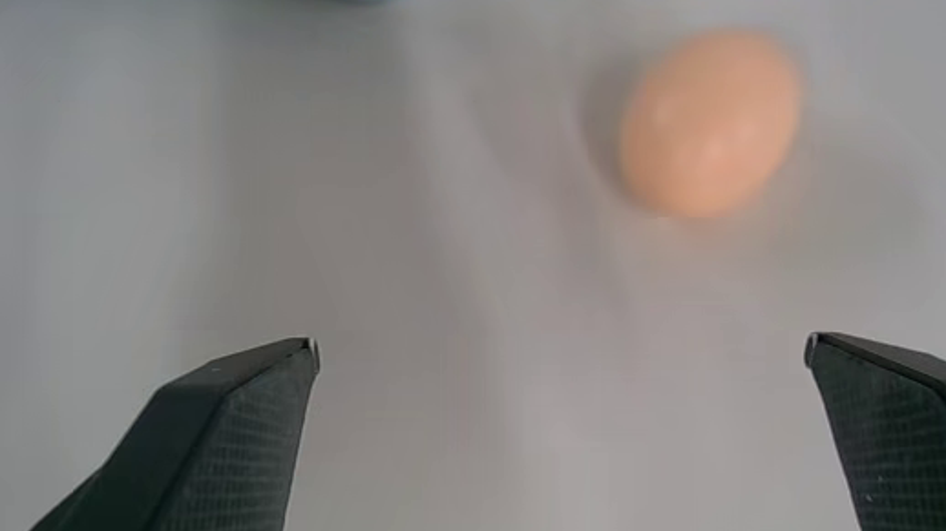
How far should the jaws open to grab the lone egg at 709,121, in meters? Approx. 0.048m
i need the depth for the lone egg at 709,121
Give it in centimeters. Approx. 18.3cm
